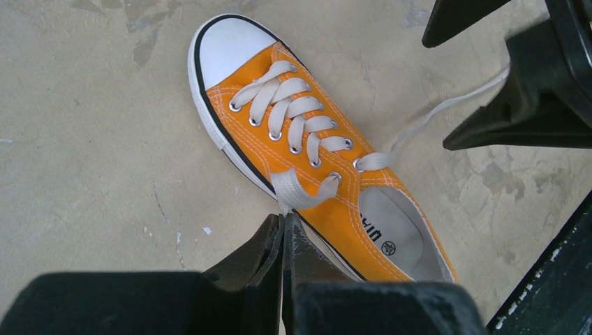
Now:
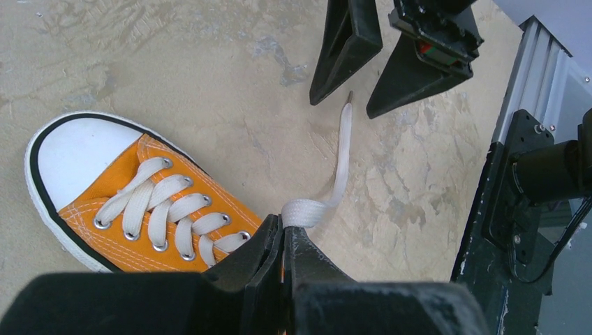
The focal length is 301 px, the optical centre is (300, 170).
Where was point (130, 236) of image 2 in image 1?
[253, 122]
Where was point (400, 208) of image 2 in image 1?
[498, 174]
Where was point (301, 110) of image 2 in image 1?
[416, 54]
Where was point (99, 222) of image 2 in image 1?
[233, 105]
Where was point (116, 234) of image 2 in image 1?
[243, 117]
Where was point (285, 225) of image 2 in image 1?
on the gripper
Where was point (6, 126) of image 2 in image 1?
[177, 24]
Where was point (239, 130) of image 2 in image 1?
[353, 62]
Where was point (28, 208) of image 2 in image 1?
[181, 90]
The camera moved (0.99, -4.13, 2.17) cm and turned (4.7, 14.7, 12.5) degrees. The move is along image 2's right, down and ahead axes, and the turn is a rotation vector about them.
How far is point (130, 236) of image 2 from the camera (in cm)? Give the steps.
Same point in image 1: (253, 122)
Lens distortion: small
Corrected for the turn = (253, 122) rotated by (-4.7, -14.7, -12.5) degrees = (162, 165)
Shift in y = 165 - 236 = -71 px
Pixels from centre = 165 - 170 = -5 px
Depth = (focal length · move down - pixels from centre · move ahead) / shift = (301 · (-4.13) - (-5) · 2.17) / (-71) = (-1243.13 - (-10.85)) / (-71) = -1232.28 / (-71) = 17.4 cm
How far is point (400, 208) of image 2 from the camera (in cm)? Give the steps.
Same point in image 1: (498, 174)
Lens distortion: small
Corrected for the turn = (498, 174) rotated by (-4.7, -14.7, -12.5) degrees = (401, 167)
Shift in y = 167 - 208 = -41 px
Pixels from centre = 167 - 170 = -3 px
Depth = (focal length · move down - pixels from centre · move ahead) / shift = (301 · (-4.13) - (-3) · 2.17) / (-41) = (-1243.13 - (-6.51)) / (-41) = -1236.62 / (-41) = 30.2 cm
